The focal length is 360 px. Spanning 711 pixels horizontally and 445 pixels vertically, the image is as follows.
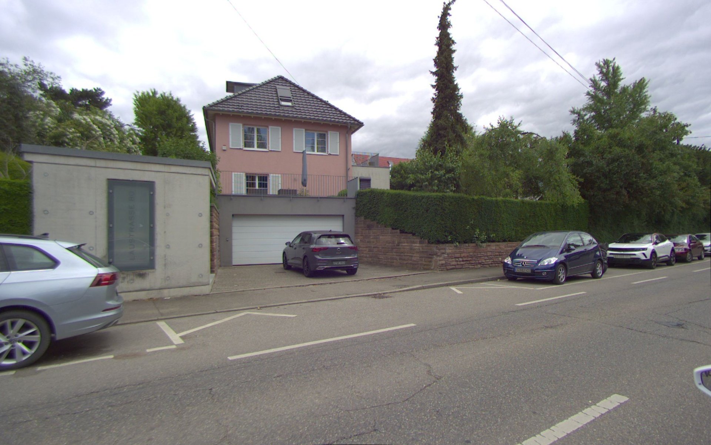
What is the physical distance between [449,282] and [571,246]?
161 inches

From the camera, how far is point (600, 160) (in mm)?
18844

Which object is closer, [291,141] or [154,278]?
[154,278]

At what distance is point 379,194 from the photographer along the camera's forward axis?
15.7 meters

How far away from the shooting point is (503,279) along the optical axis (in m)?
11.5

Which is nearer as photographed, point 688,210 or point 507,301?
point 507,301

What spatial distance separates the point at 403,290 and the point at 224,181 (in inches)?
612

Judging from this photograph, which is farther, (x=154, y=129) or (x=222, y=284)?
(x=154, y=129)

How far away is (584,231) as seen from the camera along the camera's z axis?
66.3ft

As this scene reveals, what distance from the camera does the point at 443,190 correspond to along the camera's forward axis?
13.6 m

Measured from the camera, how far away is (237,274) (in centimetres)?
1142

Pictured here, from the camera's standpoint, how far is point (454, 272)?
40.1 feet

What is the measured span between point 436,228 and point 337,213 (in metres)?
5.54

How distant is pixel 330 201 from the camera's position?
16.9 m

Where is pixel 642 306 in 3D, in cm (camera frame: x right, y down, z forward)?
(545, 150, 699)

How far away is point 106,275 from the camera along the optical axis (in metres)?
4.73

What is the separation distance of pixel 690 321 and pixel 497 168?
44.1ft

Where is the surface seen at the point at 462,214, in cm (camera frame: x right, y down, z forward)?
(400, -38, 1402)

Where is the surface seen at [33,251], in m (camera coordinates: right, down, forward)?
(-3.86, 0.30, 4.34)

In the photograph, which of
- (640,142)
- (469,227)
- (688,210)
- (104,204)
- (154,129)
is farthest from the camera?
(154,129)

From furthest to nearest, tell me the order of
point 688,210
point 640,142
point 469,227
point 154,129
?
1. point 154,129
2. point 688,210
3. point 640,142
4. point 469,227

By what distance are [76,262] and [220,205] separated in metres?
11.1

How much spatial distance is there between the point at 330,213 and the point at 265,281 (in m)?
7.46
